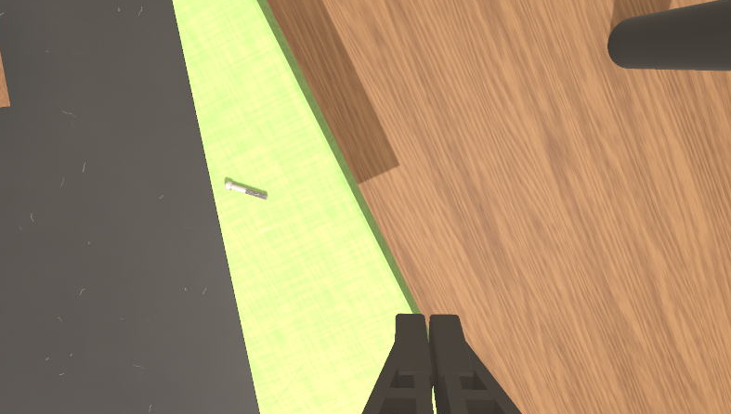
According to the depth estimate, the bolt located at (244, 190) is 27.5 centimeters from the camera.
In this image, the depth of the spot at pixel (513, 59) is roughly 94.2 centimeters.
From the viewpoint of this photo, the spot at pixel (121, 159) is 27.7 centimeters away.
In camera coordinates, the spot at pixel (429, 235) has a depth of 104.3 centimeters.
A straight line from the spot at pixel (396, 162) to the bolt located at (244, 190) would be 74.7 centimeters long.
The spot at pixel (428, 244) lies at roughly 104.8 centimeters from the camera.
